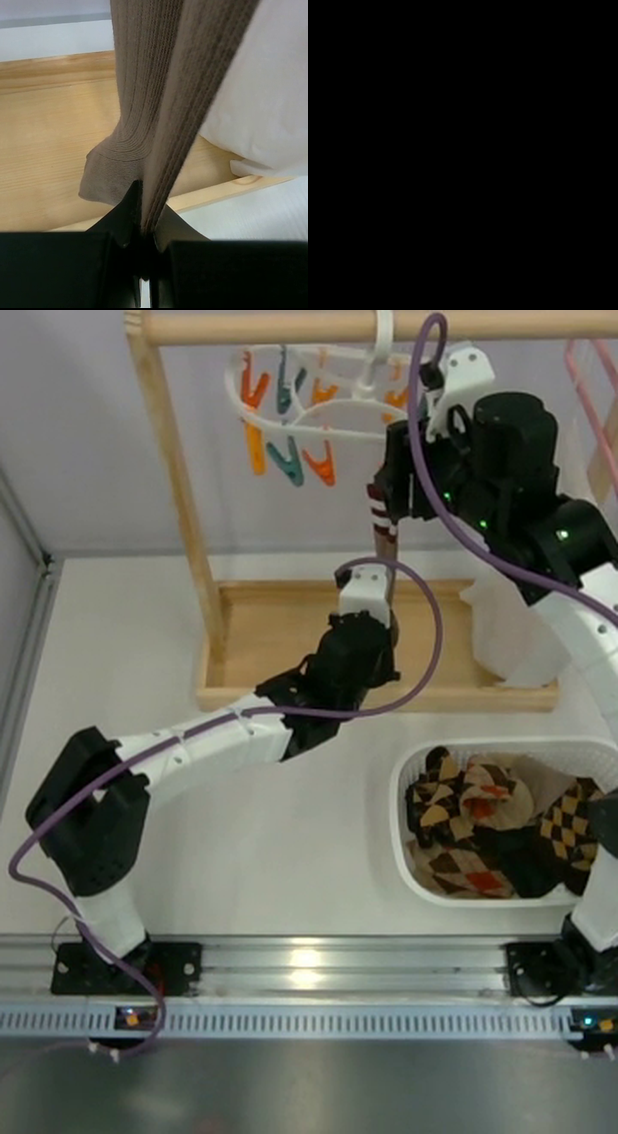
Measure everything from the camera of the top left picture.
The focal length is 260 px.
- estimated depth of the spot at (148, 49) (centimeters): 9.1
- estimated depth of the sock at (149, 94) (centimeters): 10.5
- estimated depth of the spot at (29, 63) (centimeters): 32.7
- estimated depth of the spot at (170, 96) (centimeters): 7.5
